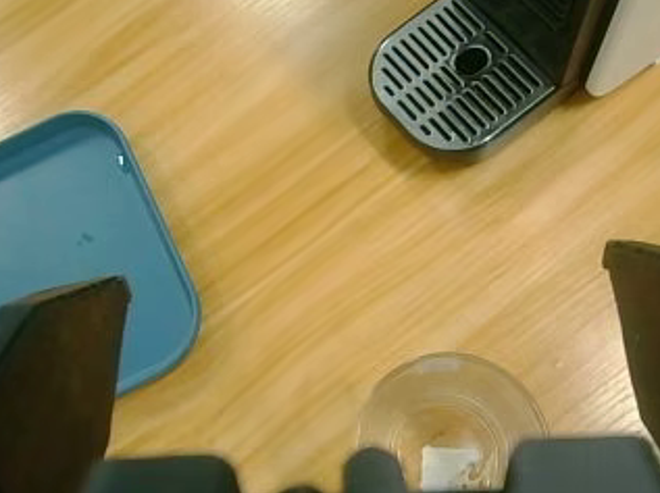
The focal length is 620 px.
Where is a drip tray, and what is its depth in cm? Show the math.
Location: (450, 78)
Endpoints: (407, 131), (503, 36)
Size in the image = sqrt((503 - 407)**2 + (131 - 36)**2) = 135 px
Actual size ~ 7.4 cm
Depth = focal length * actual size / size in the image = 620 * 7.4 / 135 = 34.0 cm
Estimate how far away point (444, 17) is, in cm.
33.3
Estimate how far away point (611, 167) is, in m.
0.332
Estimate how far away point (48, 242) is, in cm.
34.8
